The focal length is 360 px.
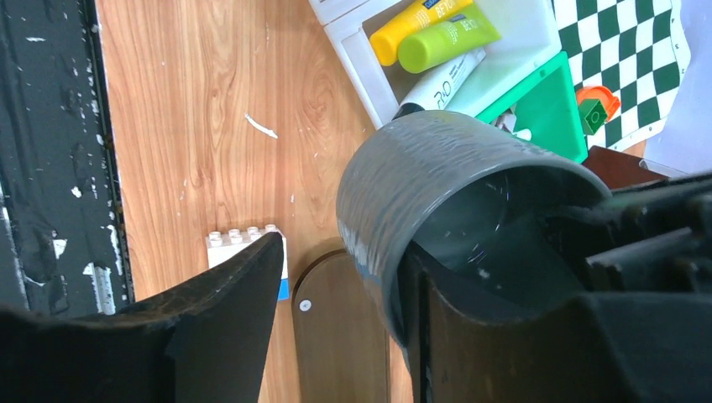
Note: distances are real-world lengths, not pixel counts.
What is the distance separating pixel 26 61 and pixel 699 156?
779 mm

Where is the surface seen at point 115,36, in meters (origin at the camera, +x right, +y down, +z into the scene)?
(-0.169, -0.116, 0.254)

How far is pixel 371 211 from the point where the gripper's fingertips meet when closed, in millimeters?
24

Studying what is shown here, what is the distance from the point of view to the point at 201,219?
0.31 metres

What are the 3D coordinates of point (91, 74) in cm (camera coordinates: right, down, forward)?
(-18.6, -8.9, 25.3)

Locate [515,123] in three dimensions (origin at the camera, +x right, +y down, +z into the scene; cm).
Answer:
(19.2, -8.9, 42.0)

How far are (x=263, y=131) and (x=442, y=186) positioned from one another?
23.4cm

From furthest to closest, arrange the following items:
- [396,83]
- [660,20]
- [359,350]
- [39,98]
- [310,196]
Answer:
[660,20] > [359,350] > [310,196] > [396,83] > [39,98]

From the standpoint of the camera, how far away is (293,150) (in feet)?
1.07

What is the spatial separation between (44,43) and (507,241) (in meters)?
0.31

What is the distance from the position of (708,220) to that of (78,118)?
0.33m

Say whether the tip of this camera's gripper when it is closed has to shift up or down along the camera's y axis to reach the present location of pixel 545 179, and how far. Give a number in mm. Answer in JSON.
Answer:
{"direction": "up", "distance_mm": 26}

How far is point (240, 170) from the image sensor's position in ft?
1.02

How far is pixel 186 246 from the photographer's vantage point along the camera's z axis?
0.31m

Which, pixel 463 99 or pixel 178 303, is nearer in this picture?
pixel 178 303

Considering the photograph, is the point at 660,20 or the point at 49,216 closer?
the point at 49,216

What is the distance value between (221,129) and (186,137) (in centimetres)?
2.7

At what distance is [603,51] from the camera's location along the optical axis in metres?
0.46

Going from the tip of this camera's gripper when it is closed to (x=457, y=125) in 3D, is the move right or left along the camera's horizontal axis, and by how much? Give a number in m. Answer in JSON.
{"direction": "right", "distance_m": 0.048}

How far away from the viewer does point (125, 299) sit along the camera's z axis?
29.7 cm

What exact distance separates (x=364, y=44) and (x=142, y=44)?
6.55 inches

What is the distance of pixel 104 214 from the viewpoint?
0.28 metres

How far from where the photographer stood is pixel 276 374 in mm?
374

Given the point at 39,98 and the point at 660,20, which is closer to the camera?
the point at 39,98

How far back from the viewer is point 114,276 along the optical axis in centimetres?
28.9

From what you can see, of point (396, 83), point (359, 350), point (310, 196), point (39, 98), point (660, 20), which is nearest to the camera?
point (39, 98)

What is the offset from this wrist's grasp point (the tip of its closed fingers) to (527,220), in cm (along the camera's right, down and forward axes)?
(8.4, -0.9, 1.0)
